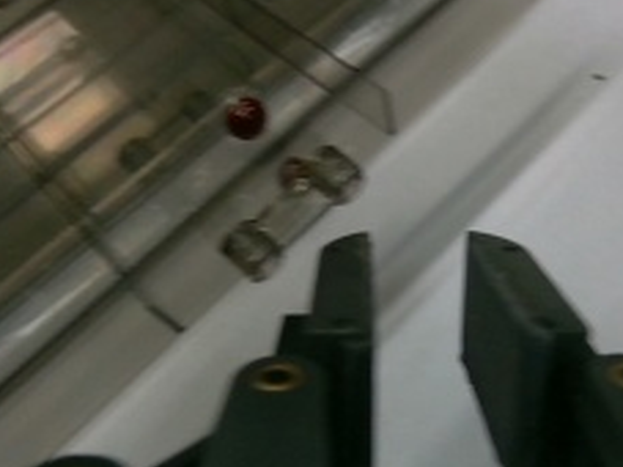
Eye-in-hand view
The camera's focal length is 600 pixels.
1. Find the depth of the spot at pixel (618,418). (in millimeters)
The spot at pixel (618,418) sits 58 millimeters from the camera.
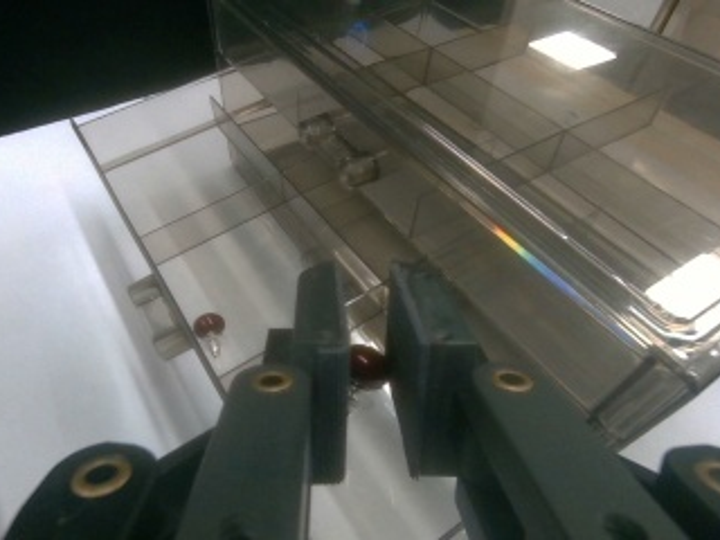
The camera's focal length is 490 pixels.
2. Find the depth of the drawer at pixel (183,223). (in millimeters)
The drawer at pixel (183,223) sits 193 millimeters from the camera.
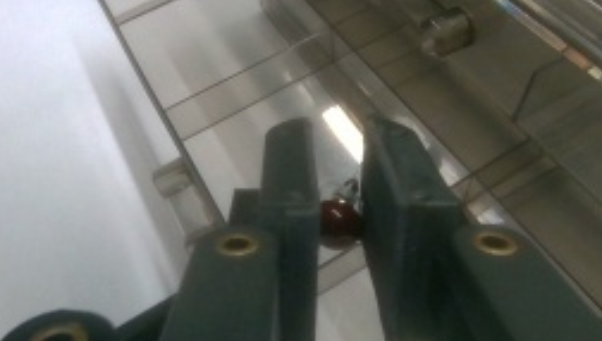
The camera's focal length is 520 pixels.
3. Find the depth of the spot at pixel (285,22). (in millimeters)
The spot at pixel (285,22) sits 233 millimeters from the camera.
